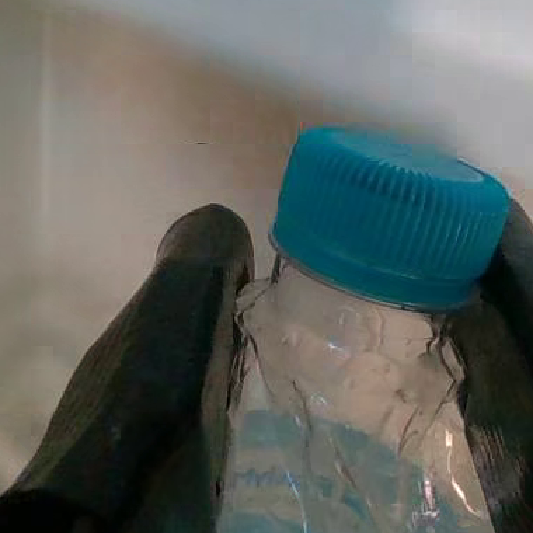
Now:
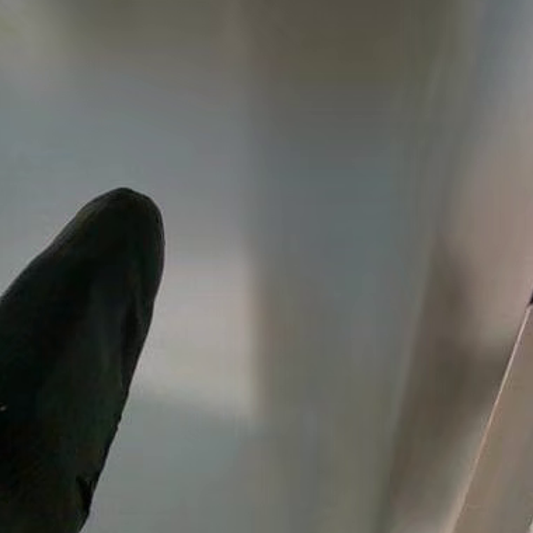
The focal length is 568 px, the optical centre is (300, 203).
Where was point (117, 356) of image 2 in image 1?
on the gripper
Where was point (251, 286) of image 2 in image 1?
out of view
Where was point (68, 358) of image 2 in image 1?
on the gripper
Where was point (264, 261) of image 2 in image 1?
out of view
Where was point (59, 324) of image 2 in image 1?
on the gripper
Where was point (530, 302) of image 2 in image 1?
on the gripper
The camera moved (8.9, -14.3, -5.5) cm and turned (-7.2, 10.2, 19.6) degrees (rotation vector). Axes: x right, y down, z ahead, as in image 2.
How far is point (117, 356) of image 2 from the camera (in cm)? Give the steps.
In image 1: it moves with the camera, so can't triangulate
Depth by eye ≈ 8.1 cm
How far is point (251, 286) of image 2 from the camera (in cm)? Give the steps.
In image 1: out of view, so can't triangulate
Depth by eye ≈ 17.9 cm
